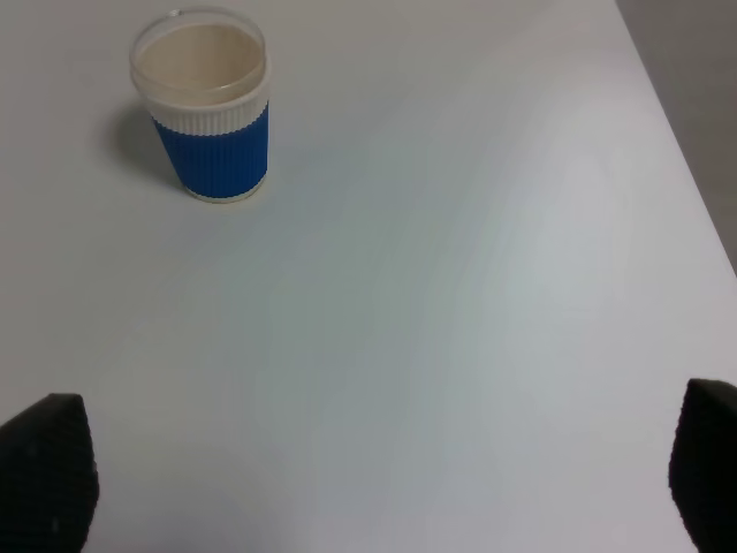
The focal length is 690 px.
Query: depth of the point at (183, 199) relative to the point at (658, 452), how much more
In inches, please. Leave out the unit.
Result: 3.5
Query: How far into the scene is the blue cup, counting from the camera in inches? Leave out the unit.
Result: 15.6
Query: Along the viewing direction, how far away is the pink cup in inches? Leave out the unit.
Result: Pink cup not found
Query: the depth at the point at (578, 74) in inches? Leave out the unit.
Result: 22.3
